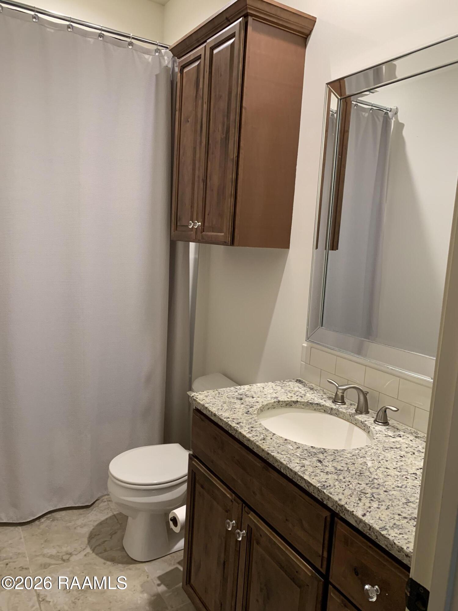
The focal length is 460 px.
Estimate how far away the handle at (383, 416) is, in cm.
156.3
